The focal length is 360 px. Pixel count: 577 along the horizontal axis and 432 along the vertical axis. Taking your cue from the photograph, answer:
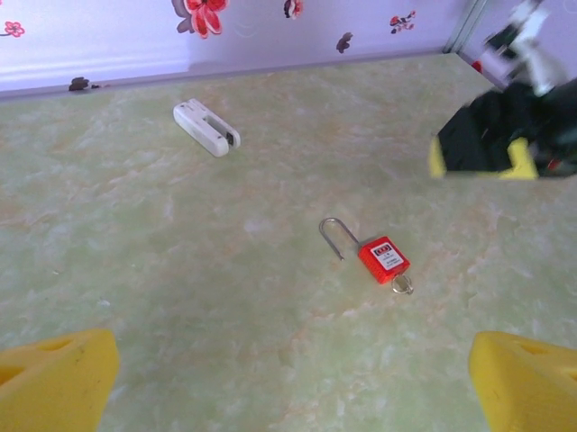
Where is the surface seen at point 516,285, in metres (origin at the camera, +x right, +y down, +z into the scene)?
(0.280, 0.086, 0.432)

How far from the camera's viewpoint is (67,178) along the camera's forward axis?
0.42 metres

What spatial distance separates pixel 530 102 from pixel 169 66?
52.8cm

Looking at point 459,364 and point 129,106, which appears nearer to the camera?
point 459,364

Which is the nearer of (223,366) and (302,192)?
(223,366)

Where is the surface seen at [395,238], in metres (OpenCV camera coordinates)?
(0.135, 0.029, 0.447)

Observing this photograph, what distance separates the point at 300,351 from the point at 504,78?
76.5 centimetres

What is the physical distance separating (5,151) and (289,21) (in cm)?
48.0

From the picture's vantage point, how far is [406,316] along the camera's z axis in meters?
0.38

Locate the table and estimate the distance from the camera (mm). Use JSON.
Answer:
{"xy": [181, 280], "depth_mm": 368}

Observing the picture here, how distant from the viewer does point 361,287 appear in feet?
1.30

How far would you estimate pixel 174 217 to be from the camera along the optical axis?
415 millimetres

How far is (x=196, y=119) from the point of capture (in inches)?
19.06

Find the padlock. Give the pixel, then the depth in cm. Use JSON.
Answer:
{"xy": [383, 259], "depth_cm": 39.9}

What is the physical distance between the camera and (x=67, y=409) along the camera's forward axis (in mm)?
73

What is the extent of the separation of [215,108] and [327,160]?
0.637 feet

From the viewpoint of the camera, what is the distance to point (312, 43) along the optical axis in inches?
26.66

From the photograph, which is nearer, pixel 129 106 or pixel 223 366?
pixel 223 366

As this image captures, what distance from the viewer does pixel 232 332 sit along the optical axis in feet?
1.13
